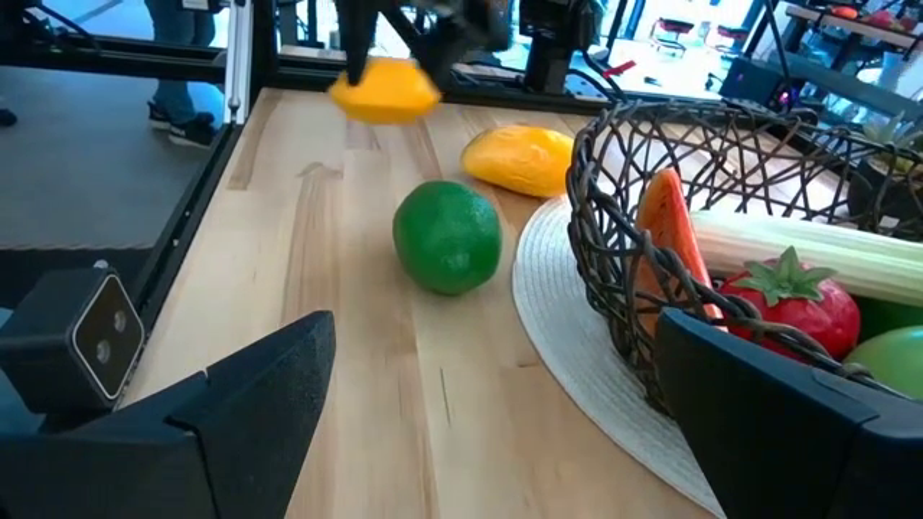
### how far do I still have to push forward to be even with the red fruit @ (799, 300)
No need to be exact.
117 mm

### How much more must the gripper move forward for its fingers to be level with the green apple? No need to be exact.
82 mm

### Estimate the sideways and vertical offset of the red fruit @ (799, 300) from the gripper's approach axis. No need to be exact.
right: 160 mm, down: 46 mm

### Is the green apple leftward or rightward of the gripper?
right

